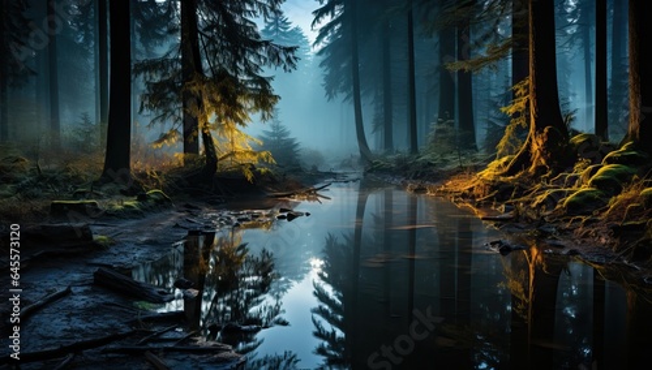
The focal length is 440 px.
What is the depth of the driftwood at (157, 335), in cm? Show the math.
Endpoints: (136, 343), (177, 324)
True span ≈ 39.3 cm
Span in pixels = √((177 - 136)² + (343 - 324)²) = 45 px
Distance from the camera = focal length × true span / span in pixels = 440 × 39.3 / 45 = 384.3 cm
